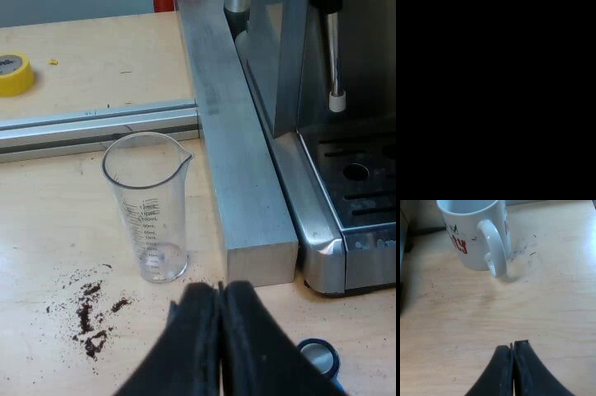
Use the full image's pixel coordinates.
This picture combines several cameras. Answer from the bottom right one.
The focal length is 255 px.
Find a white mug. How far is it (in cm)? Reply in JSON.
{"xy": [475, 236], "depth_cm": 31.1}
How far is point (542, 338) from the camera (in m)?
0.300
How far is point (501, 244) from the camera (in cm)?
28.6
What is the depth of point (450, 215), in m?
0.293
